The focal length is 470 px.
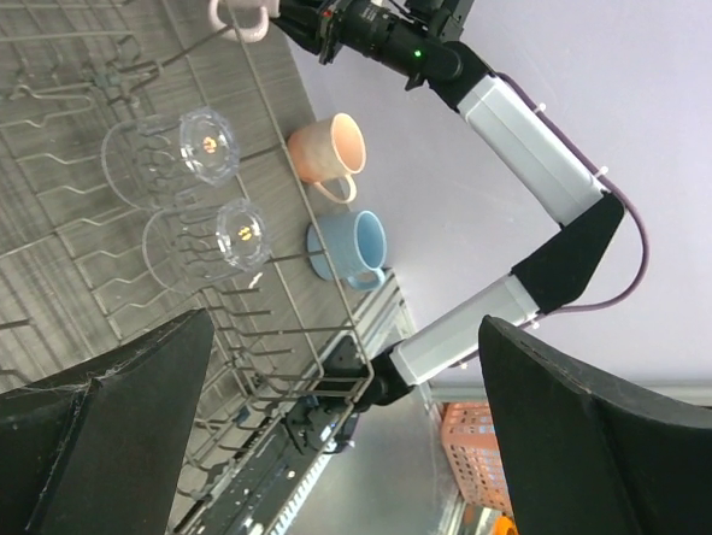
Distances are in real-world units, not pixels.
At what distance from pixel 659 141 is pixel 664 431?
28.55 inches

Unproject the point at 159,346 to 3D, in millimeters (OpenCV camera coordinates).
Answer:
(-45, 18, 108)

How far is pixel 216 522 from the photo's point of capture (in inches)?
20.11

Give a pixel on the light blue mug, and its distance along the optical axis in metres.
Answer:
(348, 245), 0.680 metres

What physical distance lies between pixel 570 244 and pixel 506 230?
34.6cm

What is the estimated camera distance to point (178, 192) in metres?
0.42

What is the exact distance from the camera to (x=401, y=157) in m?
0.82

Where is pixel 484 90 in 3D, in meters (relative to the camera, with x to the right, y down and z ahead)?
(0.138, -0.188, 0.501)

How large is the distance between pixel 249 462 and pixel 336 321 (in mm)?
264

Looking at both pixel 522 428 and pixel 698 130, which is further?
pixel 698 130

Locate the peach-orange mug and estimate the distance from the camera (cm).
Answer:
(329, 153), 66.2 cm

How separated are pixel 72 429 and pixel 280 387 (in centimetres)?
56.9

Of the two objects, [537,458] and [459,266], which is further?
[459,266]

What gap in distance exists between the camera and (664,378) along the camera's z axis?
2.647 feet

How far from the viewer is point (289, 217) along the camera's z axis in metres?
0.69

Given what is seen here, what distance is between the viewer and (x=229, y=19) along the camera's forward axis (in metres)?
0.52

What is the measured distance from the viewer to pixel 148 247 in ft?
1.58

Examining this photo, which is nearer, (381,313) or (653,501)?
(653,501)

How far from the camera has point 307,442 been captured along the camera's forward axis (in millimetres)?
647
